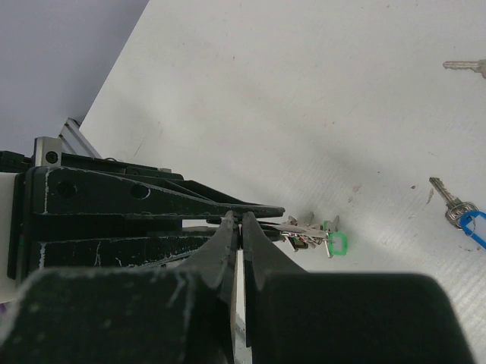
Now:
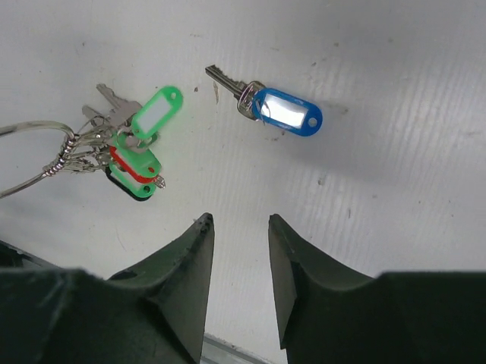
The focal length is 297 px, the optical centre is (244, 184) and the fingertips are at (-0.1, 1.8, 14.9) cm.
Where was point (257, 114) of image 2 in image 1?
[462, 225]
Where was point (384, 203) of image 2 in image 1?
out of view
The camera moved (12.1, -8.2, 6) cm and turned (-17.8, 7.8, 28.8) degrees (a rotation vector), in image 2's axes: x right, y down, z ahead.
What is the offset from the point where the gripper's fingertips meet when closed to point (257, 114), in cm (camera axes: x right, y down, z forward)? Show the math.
Same point in image 1: (462, 225)
Lens distortion: small
Corrected for the turn = (462, 225) rotated by (17.8, -7.8, -28.8) degrees = (387, 38)
Disparity in x = 387 - 257 = 130 px
Pixels from centre = 387 - 244 = 143 px
Depth = (focal length * move right - pixels from centre * move ahead) / disparity = (297 * 12.1 - 143 * 6) / 130 = (3593.7 - 858) / 130 = 2735.7 / 130 = 21.0 cm
Right of the camera = (x - centre x) * depth / focal length = (257 - 244) * 21.0 / 297 = 0.9 cm
Down from the camera = (y - centre y) * depth / focal length = (114 - 184) * 21.0 / 297 = -4.9 cm
Offset = (right, down, depth) - fingertips = (0.9, -4.9, 21.0) - (-0.1, 1.8, 14.9) = (1.0, -6.7, 6.1) cm
Is that point where the fingertips would close? no
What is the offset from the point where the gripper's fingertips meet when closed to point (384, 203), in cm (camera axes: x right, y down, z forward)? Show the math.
Same point in image 1: out of view, so can't triangulate
Depth by eye ≈ 19.4 cm
Right of the camera ≈ 9.3 cm
Down from the camera ≈ 1.3 cm
Offset = (right, down, depth) - fingertips = (9.3, 1.3, 19.4) - (-0.1, 1.8, 14.9) = (9.4, -0.5, 4.5) cm
Is that point where the fingertips would close? no
